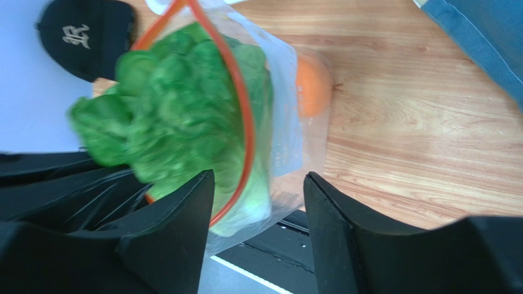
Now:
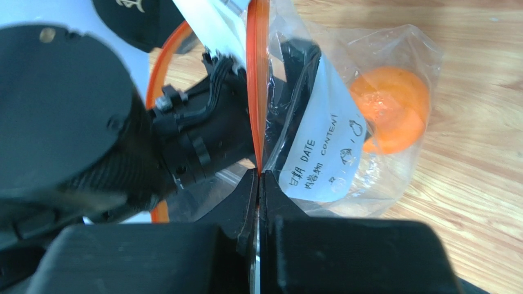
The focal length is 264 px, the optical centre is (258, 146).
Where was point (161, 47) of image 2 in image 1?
[104, 77]
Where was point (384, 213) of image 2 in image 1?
[281, 184]
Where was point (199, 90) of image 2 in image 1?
moved
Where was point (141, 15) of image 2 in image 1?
[86, 51]
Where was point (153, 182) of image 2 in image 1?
moved
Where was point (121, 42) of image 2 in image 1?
[66, 73]
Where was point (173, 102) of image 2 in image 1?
moved
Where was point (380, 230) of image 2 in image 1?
on the gripper
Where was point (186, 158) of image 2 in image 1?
moved
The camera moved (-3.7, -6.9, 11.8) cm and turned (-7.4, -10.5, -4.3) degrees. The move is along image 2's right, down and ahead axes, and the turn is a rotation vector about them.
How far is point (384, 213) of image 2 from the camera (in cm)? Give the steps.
In image 1: (281, 184)
Lens distortion: small
Without the rotation = (281, 184) rotated by (7.4, 10.5, 4.3) degrees = (329, 154)
Parallax in y = 154 − 213 = -59 px
Pixels from centre = 154 − 146 = 8 px
Depth = (focal length × move down − pixels from centre × move ahead) ÷ parallax = (264 × (-6.9) − 8 × 11.8) ÷ (-59) = (-1821.6 − 94.4) ÷ (-59) = -1916 ÷ (-59) = 32.5 cm
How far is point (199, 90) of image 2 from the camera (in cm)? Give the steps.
In image 1: it moved, so can't triangulate
Depth by eye ≈ 16.2 cm
